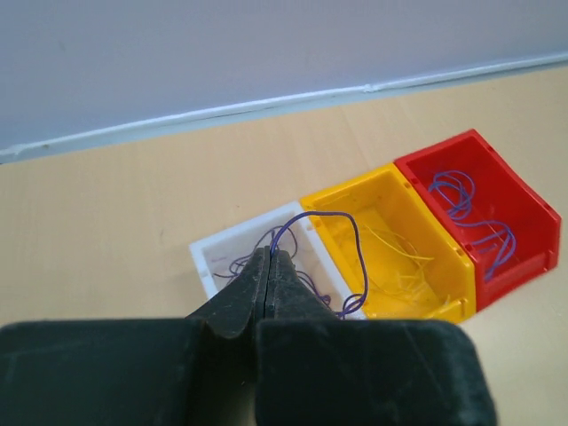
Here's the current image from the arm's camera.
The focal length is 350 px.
**Question:** Does point 338,185 fall at a range of less than 57 centimetres from the camera?
[1] No
[2] Yes
**Answer:** 2

**Question:** Does point 190,114 fall at a range of less than 40 centimetres from the camera?
[1] Yes
[2] No
**Answer:** 2

**Question:** Does point 40,234 fall at a range of less than 90 centimetres from the camera?
[1] No
[2] Yes
**Answer:** 2

**Question:** Does point 5,303 fall at a range of less than 20 centimetres from the camera?
[1] Yes
[2] No
**Answer:** 2

**Question:** Does point 484,236 fall at a range of less than 59 centimetres from the camera?
[1] No
[2] Yes
**Answer:** 2

**Question:** Does point 443,127 fall at a range of less than 41 centimetres from the camera?
[1] Yes
[2] No
**Answer:** 2

**Question:** Point 262,233 is less than 20 centimetres from camera, true?
[1] No
[2] Yes
**Answer:** 1

